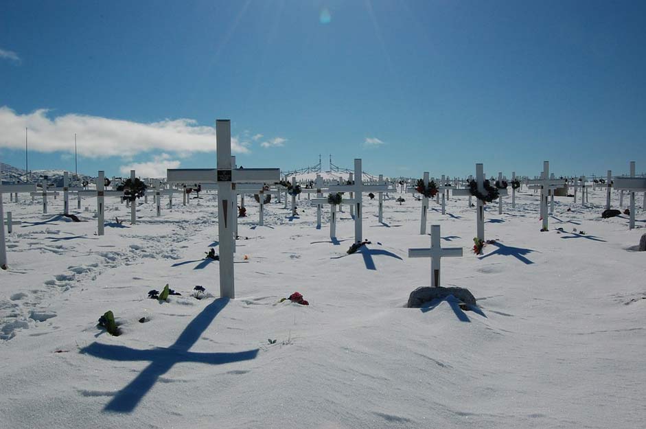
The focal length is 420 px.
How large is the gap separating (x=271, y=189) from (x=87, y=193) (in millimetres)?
22011

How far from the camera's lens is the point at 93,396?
3.50 metres

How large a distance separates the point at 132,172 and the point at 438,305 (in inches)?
858

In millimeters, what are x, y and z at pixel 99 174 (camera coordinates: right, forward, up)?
(-10009, 19047, 1786)

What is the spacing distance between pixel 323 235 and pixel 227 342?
45.4 feet

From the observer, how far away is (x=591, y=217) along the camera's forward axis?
2627 cm

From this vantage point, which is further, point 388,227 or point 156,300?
point 388,227

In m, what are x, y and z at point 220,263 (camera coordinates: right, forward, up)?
(-1.75, 7.26, -0.84)

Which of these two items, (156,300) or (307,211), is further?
(307,211)

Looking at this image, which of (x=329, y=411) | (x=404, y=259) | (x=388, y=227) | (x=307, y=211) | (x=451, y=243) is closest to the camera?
(x=329, y=411)

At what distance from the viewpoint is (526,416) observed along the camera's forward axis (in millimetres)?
3436

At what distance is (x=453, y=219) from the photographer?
27.3 meters

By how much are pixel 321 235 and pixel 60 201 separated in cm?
3350

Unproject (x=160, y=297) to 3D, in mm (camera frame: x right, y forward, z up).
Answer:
(-2509, 6574, -1286)

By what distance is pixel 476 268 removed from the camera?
10844 mm

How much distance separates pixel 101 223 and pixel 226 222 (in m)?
12.6

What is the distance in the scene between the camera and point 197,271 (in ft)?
32.1

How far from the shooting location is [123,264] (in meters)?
11.2

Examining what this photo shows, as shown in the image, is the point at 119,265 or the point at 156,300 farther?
the point at 119,265

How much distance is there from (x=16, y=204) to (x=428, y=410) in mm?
43183

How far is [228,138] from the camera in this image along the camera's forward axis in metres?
7.43

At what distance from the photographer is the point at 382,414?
3307 millimetres

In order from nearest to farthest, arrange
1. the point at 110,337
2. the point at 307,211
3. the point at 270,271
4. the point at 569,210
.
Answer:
the point at 110,337
the point at 270,271
the point at 569,210
the point at 307,211
